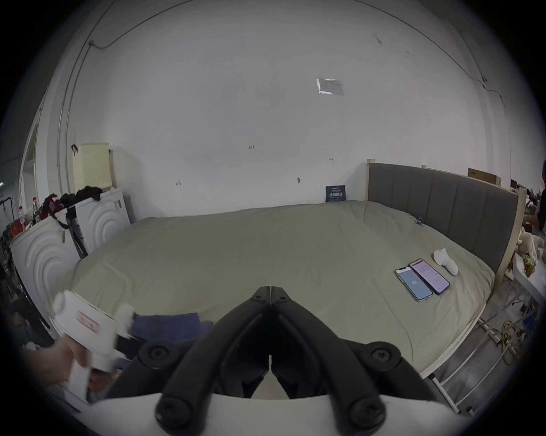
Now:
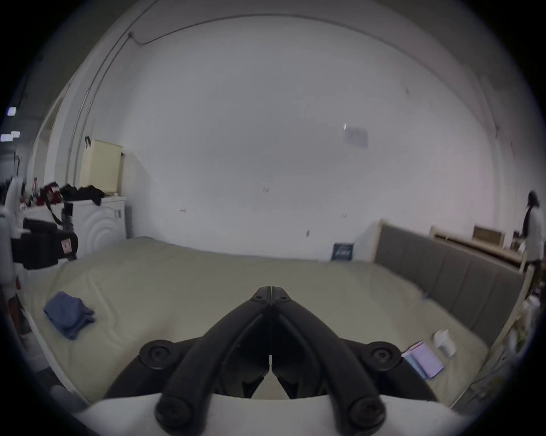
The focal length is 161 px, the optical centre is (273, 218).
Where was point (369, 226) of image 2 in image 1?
[358, 167]
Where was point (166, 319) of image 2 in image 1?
[176, 269]
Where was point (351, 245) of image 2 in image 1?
[343, 187]
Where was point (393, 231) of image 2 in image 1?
[380, 167]
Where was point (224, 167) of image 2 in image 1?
[208, 134]
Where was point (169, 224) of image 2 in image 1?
[167, 199]
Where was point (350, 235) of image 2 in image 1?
[340, 177]
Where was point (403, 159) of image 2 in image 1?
[382, 101]
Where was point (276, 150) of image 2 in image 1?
[254, 108]
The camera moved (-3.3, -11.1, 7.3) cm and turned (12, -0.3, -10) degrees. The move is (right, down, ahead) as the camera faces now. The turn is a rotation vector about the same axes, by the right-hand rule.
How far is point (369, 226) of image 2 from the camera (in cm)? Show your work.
Match in image 1: (358, 167)
Lens distortion: too large to triangulate
Estimated depth ≈ 117.0 cm
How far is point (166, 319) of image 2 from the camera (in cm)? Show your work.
Match in image 1: (176, 269)
Lens distortion: too large to triangulate
Estimated depth ≈ 38.8 cm
